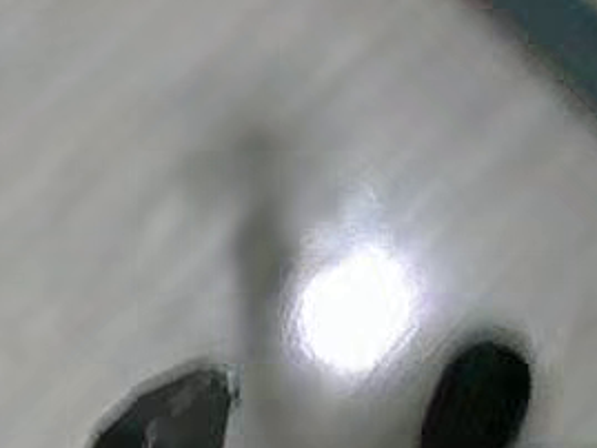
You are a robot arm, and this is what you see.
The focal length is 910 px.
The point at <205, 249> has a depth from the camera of 28.1 inches.
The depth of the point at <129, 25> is 29.5 inches.
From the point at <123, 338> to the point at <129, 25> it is 9.8 inches.
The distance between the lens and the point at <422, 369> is 27.2 inches.
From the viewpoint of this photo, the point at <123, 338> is 28.8 inches away.
